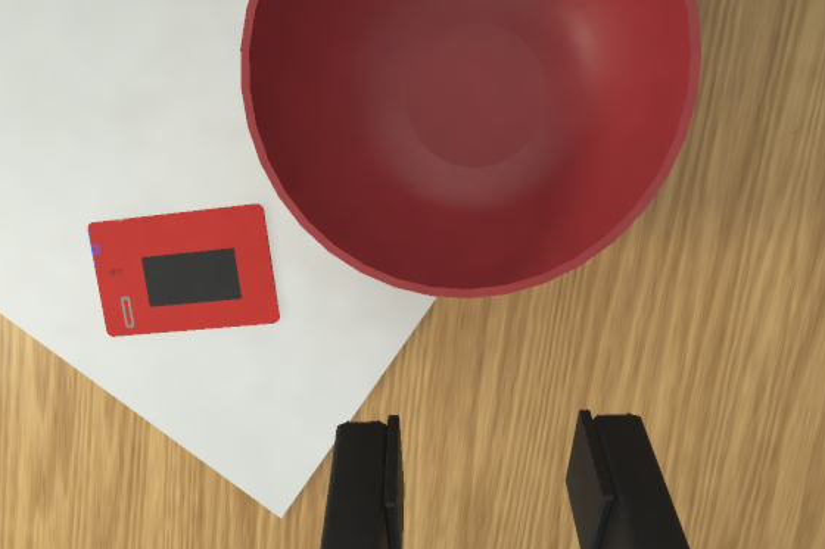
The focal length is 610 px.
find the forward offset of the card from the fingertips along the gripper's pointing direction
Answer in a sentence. The forward distance from the fingertips along the gripper's pointing direction to the card is 15.4 cm.
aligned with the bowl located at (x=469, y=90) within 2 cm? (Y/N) Y
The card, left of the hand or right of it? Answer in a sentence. The lateral correction needed for the card is to the left.
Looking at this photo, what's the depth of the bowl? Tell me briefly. The bowl appears at a camera distance of 24.3 cm.
